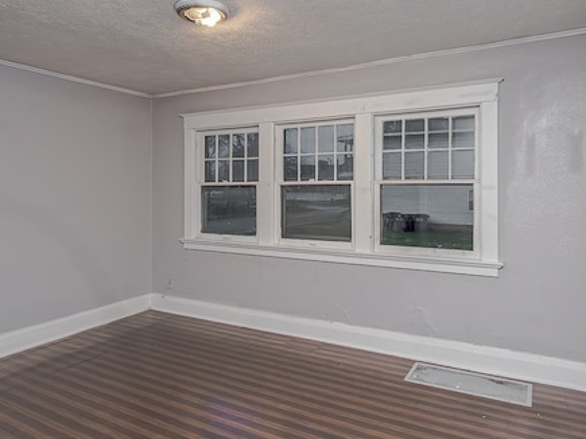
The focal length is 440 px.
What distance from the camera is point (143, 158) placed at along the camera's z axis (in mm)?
5310

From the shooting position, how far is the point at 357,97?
3.98 m

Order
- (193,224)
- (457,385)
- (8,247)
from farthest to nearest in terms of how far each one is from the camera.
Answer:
(193,224) → (8,247) → (457,385)

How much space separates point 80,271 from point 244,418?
2.72 metres

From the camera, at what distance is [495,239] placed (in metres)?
3.47

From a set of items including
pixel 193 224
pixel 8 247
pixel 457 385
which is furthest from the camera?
pixel 193 224

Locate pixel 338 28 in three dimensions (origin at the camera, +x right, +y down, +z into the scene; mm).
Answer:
(330, -1368, 3081)

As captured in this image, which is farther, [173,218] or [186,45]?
[173,218]

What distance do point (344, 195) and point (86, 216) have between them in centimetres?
273

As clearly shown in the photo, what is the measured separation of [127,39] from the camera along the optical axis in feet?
11.0

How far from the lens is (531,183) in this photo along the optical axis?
10.9 ft

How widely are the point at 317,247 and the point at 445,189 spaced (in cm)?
137

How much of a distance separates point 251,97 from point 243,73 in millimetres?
365

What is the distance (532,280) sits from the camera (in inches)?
133

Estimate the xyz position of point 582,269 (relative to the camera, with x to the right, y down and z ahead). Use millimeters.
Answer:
(2147, 372, 3188)

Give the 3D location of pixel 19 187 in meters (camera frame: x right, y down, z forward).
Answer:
(-2.52, -0.30, 4.16)

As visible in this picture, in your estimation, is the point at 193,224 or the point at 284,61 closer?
the point at 284,61

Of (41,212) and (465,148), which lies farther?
(41,212)

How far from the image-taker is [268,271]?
15.2 feet

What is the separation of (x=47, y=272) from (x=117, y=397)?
6.00 feet

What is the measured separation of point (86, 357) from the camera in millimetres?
4001

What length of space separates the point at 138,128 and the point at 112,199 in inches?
35.6

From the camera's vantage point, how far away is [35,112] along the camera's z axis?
423 centimetres
